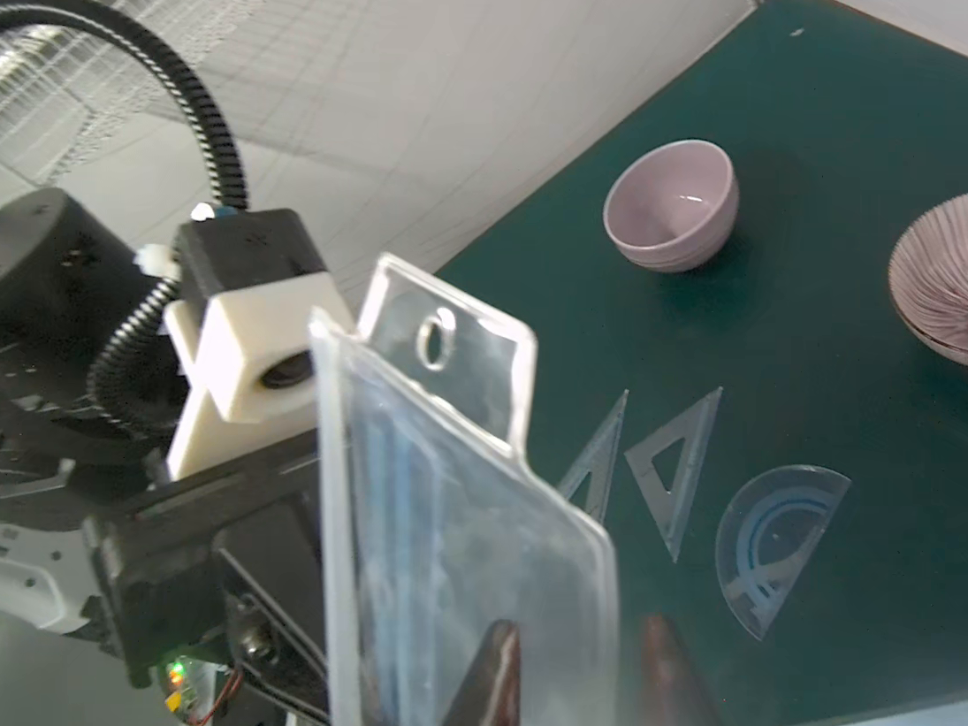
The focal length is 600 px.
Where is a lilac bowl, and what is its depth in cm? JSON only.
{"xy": [669, 209], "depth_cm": 55.3}
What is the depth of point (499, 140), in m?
0.688
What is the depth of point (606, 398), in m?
0.498
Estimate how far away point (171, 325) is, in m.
0.169
